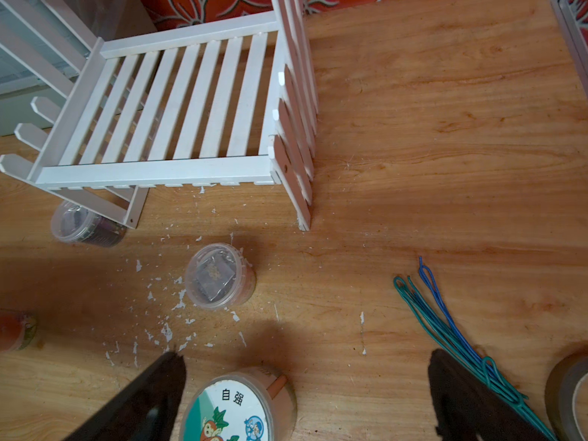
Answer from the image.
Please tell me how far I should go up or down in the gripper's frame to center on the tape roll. 4.9in down
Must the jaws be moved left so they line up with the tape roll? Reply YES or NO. NO
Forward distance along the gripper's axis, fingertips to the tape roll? about 3.5in
